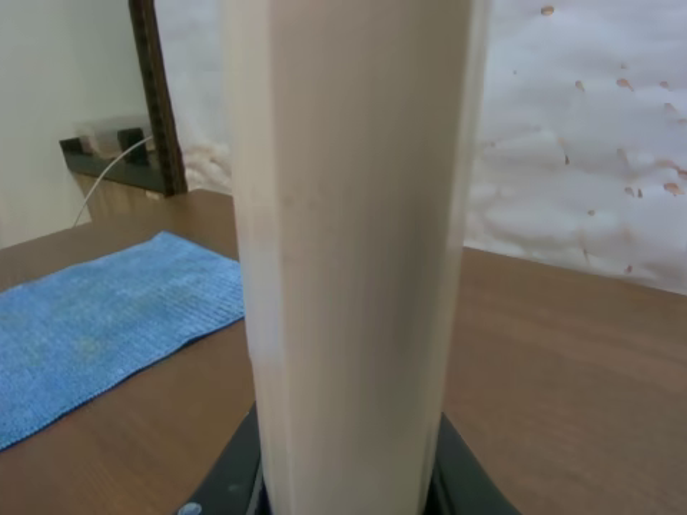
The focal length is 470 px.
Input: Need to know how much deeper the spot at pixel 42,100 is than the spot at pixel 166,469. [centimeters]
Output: approx. 107.4 centimeters
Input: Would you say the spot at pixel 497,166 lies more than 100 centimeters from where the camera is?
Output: no
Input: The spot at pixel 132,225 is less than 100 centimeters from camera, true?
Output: yes
